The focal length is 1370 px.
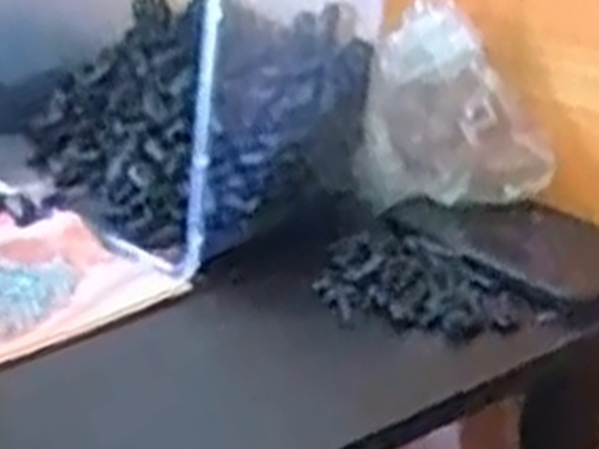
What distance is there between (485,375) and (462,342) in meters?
0.031

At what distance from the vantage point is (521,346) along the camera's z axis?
0.689 metres

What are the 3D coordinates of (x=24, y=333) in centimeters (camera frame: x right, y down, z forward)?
(-14.7, 5.8, 72.0)

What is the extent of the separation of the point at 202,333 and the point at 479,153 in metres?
0.206

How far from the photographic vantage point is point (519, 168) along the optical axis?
79.9cm

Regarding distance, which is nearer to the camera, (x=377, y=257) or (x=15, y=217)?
(x=377, y=257)

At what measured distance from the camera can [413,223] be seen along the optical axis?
31.91 inches

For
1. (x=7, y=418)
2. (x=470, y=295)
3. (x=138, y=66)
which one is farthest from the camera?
(x=138, y=66)

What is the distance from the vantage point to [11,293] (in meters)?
0.770

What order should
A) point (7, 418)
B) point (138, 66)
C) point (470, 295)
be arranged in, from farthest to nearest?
1. point (138, 66)
2. point (470, 295)
3. point (7, 418)

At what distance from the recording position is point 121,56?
96.5 centimetres

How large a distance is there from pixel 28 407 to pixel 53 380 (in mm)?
29

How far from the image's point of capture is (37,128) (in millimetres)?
997

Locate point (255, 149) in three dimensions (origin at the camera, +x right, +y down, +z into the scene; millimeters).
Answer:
(-27, -45, 817)

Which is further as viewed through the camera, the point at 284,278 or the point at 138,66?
the point at 138,66

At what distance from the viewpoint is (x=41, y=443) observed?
0.630 m

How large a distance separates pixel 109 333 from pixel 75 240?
0.370ft

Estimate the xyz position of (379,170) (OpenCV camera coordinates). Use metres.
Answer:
(0.050, -0.033, 0.858)

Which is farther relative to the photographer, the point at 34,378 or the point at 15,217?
the point at 15,217

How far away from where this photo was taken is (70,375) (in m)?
0.692

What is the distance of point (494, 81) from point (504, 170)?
0.191ft

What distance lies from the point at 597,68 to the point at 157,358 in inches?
11.65

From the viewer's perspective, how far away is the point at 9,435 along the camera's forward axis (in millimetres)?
634
